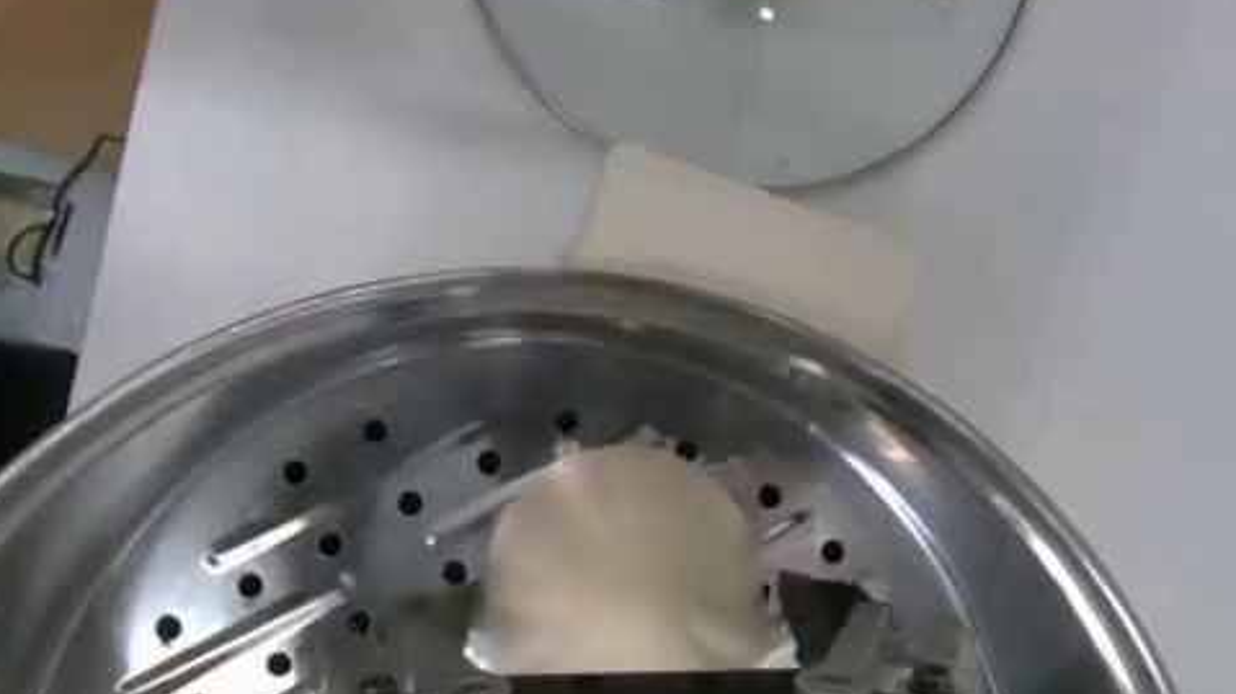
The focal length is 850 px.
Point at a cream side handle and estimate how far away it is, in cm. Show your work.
Pixel: (736, 241)
Edge pixels: (595, 203), (910, 300)
Size in the image = sqrt((910 - 595)^2 + (300 - 203)^2) = 330 px
True size: about 7.5 cm
Distance from the camera = focal length * true size / size in the image = 850 * 7.5 / 330 = 19.3 cm
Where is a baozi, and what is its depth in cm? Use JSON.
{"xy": [623, 571], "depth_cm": 22.7}
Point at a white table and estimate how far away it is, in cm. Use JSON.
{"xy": [1172, 365], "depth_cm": 41.7}
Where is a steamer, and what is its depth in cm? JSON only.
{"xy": [166, 470], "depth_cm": 21.9}
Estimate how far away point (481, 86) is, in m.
0.400
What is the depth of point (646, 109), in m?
0.402
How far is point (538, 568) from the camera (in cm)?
22.8
